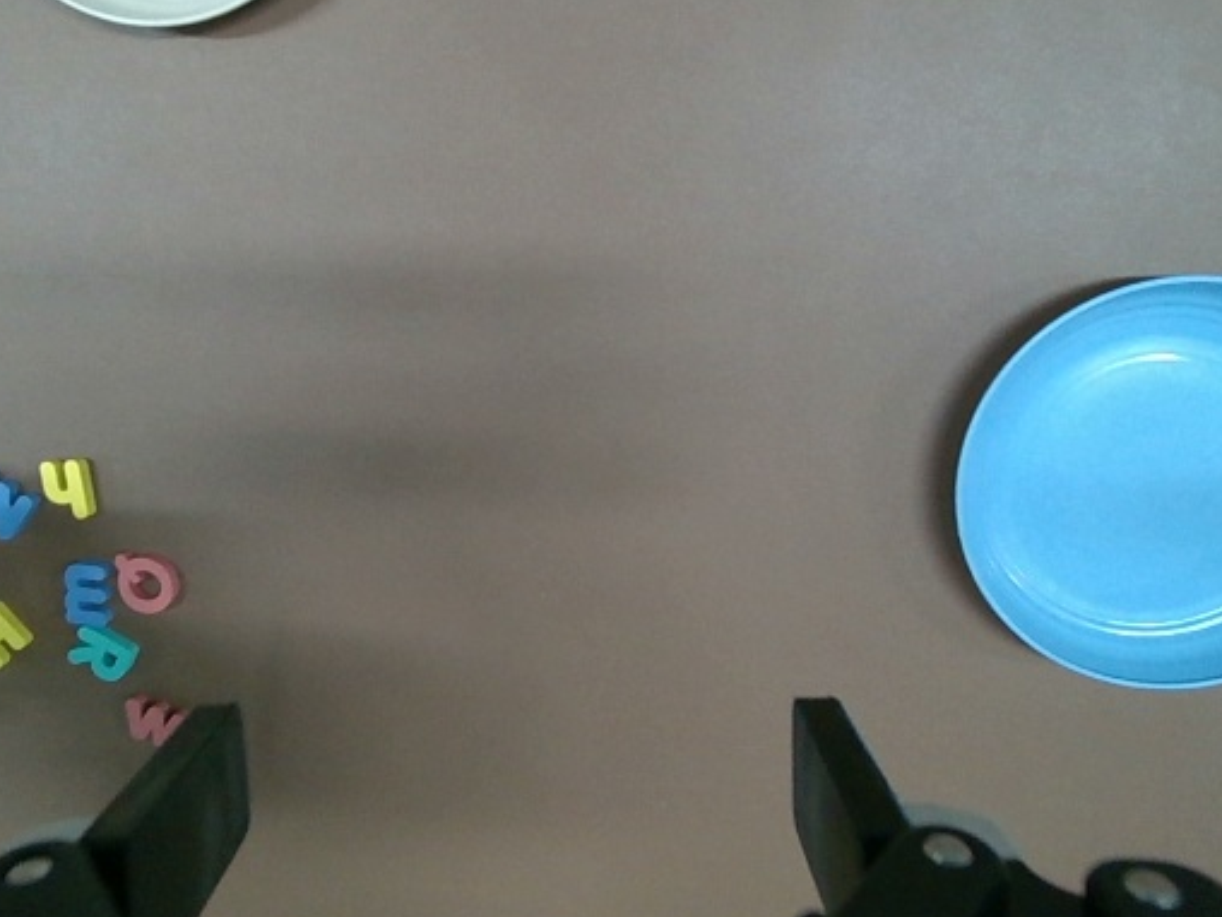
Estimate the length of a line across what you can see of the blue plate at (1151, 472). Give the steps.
Physical span ~ 19.4 cm
Edge pixels: (1151, 282), (1151, 687)
Apparent span = 687 - 282 = 405 px
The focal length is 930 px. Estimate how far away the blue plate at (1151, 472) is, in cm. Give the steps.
Depth = focal length * physical span / apparent span = 930 * 19.4 / 405 = 44.5 cm
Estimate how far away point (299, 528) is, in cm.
50.2
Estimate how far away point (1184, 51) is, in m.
0.414
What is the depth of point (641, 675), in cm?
49.5
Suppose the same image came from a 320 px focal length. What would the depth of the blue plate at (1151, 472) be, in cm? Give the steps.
Depth = focal length * physical span / apparent span = 320 * 19.4 / 405 = 15.3 cm
